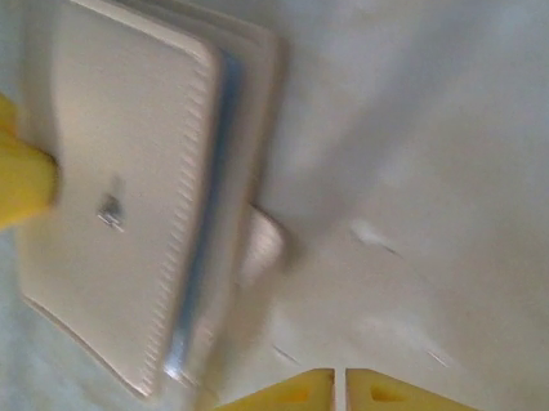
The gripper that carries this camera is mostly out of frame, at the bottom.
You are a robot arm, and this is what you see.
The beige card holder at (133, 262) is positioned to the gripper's left.
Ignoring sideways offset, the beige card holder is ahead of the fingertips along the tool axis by 4.5 cm.
